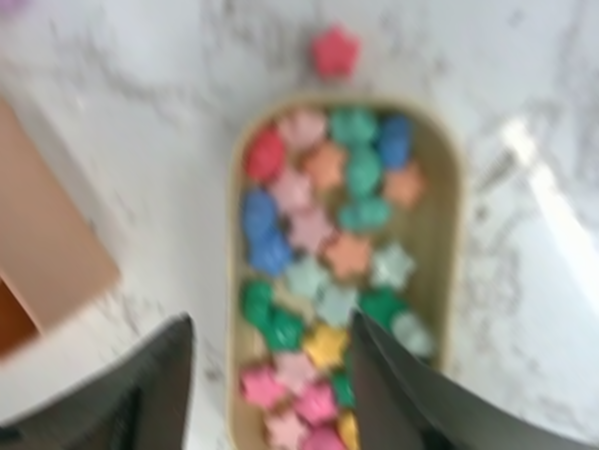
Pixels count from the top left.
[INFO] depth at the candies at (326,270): 28.2 centimeters
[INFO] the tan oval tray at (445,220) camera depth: 25.8 centimeters
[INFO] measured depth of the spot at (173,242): 29.8 centimeters
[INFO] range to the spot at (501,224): 28.7 centimeters
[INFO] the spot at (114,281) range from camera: 29.2 centimeters
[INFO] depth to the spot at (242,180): 27.0 centimeters
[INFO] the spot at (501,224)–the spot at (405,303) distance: 6.3 centimeters
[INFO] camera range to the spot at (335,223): 27.9 centimeters
